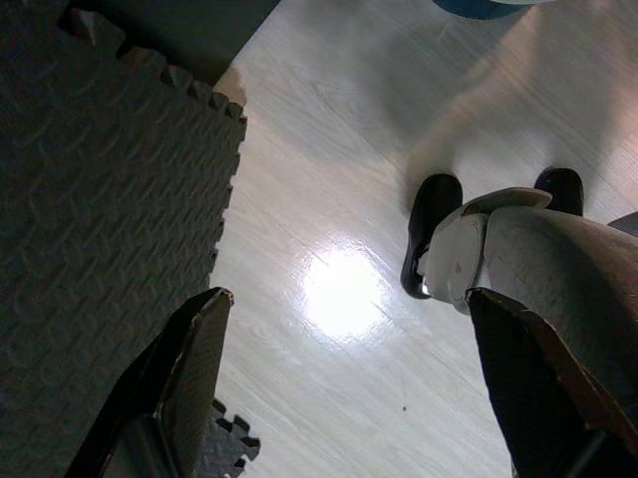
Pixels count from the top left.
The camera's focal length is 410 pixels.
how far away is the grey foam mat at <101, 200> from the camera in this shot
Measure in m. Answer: Around 0.344 m.
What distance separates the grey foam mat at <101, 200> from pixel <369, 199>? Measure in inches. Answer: 15.0 in
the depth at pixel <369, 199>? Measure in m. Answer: It's 0.623 m away.
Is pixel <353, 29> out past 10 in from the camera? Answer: yes
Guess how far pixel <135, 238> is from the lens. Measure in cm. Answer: Maybe 41.3 cm.
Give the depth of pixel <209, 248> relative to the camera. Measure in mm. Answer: Roughly 613 mm.
